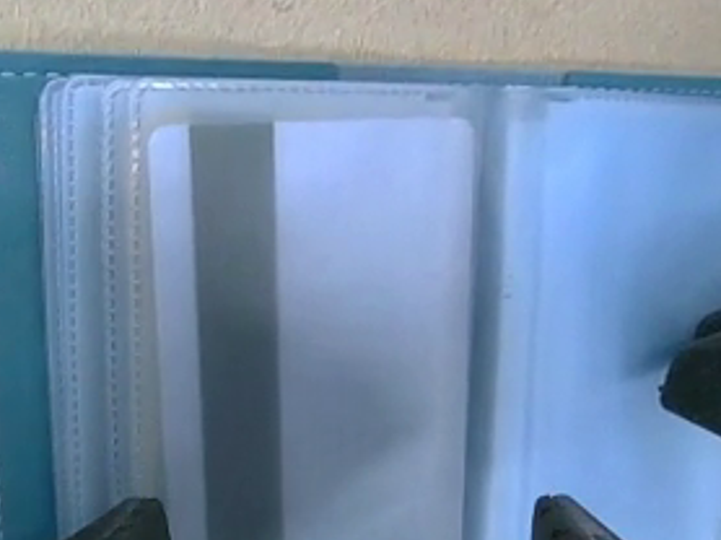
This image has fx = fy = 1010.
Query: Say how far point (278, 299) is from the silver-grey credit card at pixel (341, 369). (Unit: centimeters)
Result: 1.7 centimetres
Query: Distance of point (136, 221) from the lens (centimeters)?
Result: 15.9 centimetres
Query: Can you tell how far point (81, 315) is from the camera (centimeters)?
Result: 15.9 centimetres
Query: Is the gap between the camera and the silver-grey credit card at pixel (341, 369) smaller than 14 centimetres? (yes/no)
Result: No
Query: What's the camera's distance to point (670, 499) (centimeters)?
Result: 20.9 centimetres
